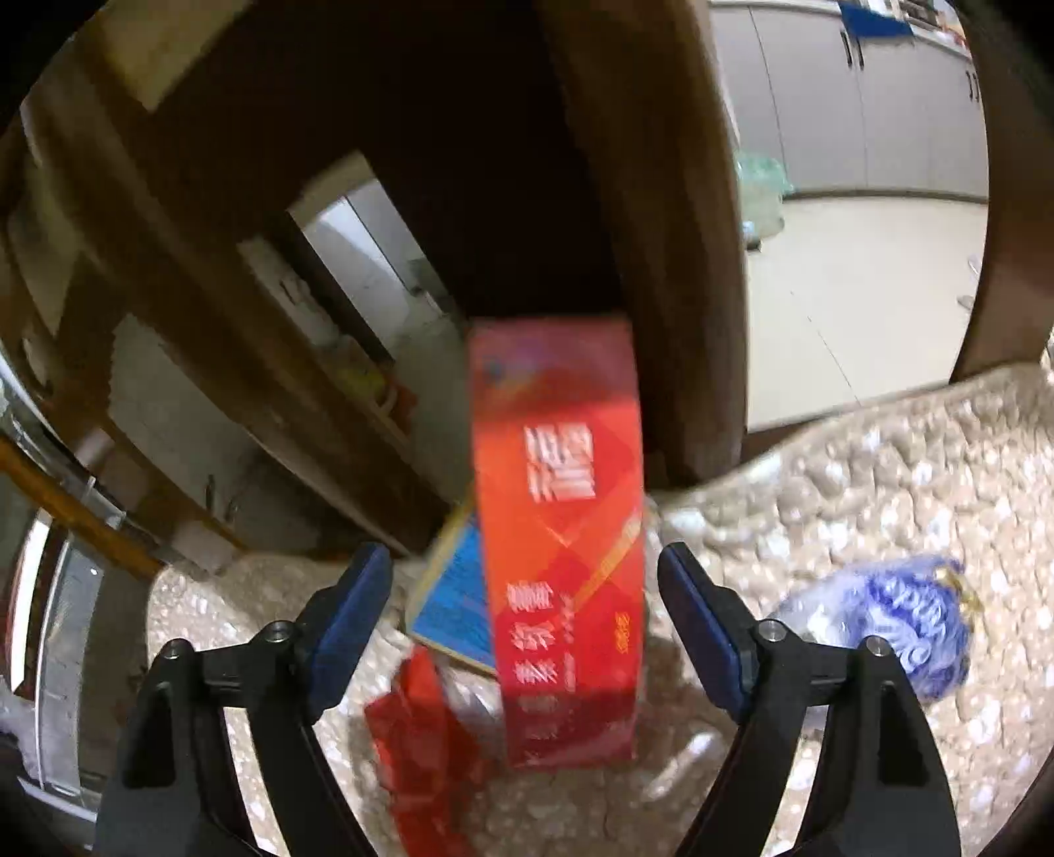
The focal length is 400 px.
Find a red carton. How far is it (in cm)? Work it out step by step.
Pixel: (560, 541)
Edges: (483, 545), (643, 538)
Span in pixels = sqrt((643 - 483)^2 + (545 - 538)^2) = 160 px
Real span ≈ 3.9 cm
Distance from the camera = focal length * real span / span in pixels = 400 * 3.9 / 160 = 9.8 cm
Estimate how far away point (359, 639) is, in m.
0.083
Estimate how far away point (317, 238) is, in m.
1.022
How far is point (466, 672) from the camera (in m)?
0.145
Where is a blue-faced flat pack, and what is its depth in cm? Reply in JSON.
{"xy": [455, 594], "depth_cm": 12.5}
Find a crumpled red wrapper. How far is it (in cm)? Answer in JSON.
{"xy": [422, 739], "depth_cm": 11.7}
